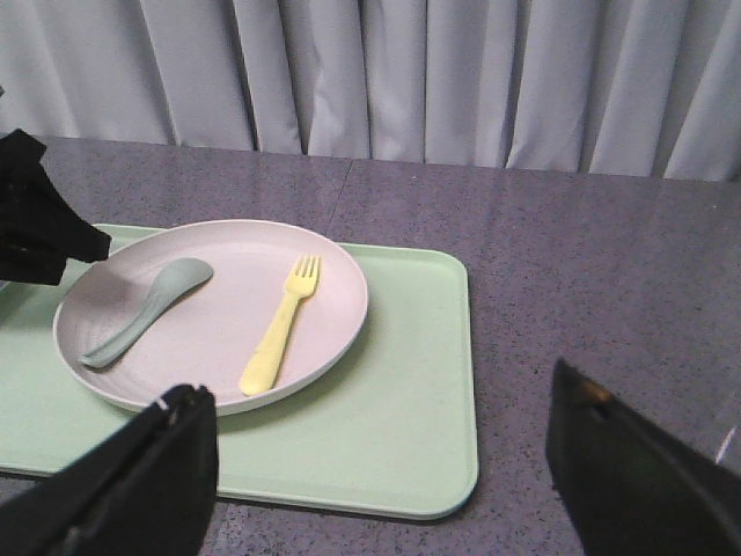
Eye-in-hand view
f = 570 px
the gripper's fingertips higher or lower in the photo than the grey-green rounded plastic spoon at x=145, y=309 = lower
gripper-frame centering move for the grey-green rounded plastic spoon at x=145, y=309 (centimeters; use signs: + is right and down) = -17.8, 11.9
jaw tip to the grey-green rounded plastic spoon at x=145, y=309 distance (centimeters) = 37.4
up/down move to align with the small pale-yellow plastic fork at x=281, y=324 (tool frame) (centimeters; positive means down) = 12.5
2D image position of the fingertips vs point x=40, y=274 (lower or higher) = lower
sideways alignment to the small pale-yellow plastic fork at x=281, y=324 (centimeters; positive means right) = -7.0
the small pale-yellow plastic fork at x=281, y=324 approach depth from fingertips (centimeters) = 29.3
